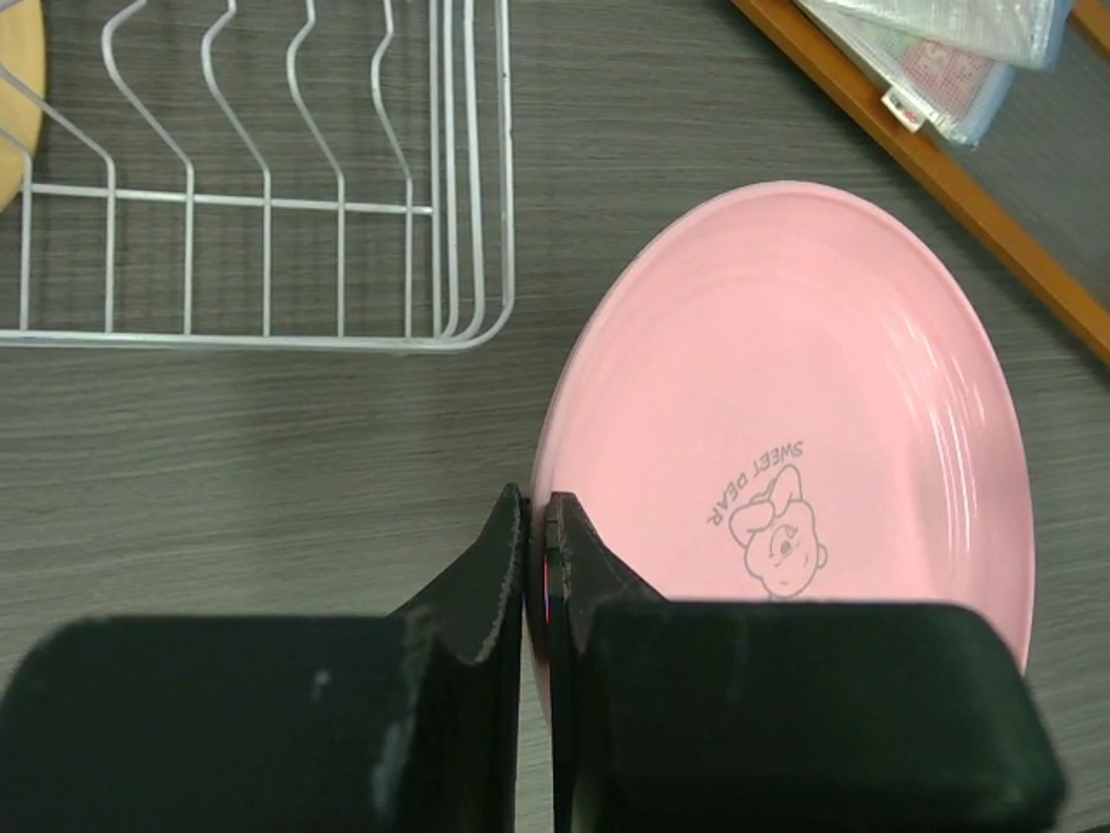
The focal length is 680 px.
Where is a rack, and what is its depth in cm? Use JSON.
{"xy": [290, 177], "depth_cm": 31.4}
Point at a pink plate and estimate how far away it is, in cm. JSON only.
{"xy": [784, 420], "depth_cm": 20.0}
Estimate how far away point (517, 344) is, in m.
0.335
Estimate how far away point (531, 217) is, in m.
0.342
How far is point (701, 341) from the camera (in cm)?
18.2
